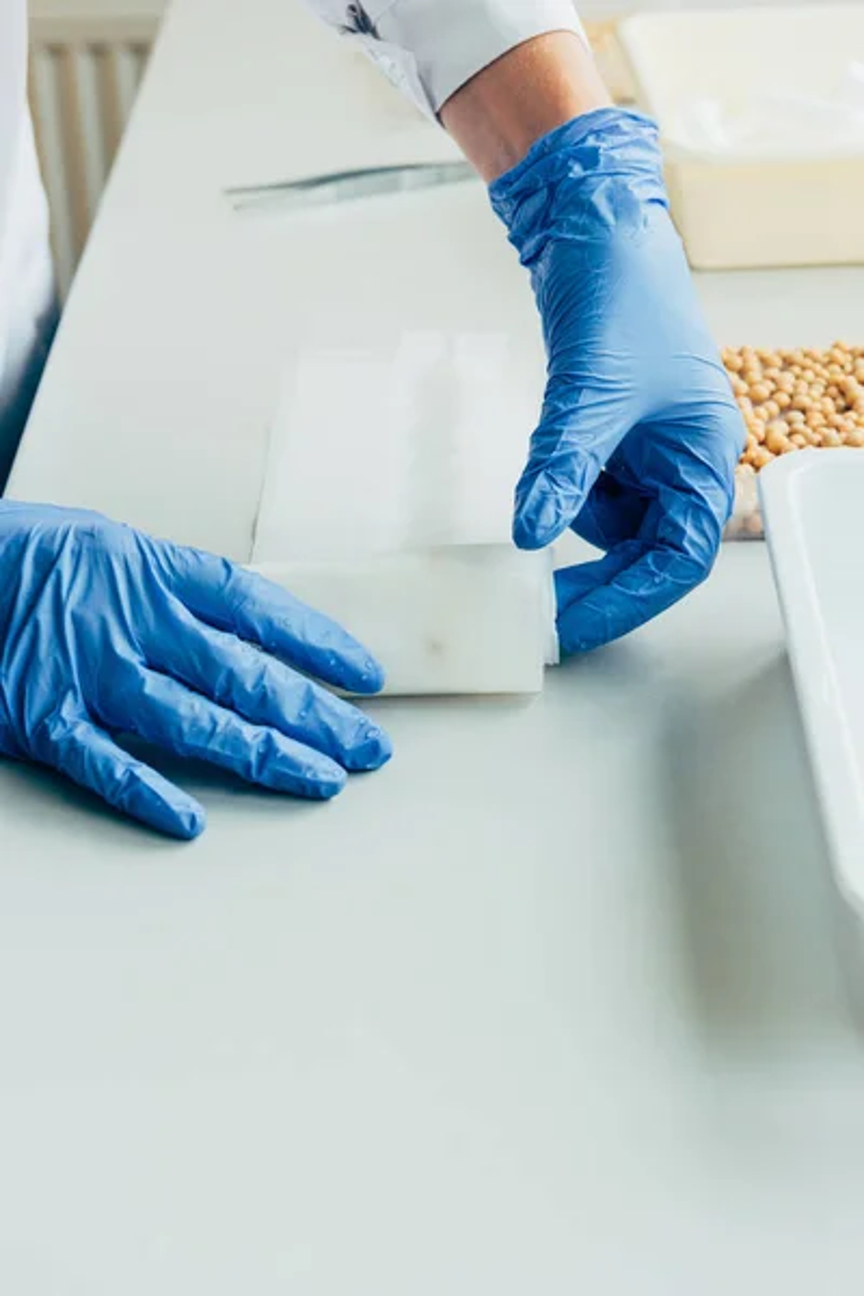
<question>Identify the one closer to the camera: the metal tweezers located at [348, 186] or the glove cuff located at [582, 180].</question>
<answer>The glove cuff, I think.</answer>
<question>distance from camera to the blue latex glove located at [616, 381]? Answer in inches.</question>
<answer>I'd estimate 34.4 inches.</answer>
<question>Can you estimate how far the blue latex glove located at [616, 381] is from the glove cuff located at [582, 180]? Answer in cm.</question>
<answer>Roughly 9.6 centimetres.</answer>
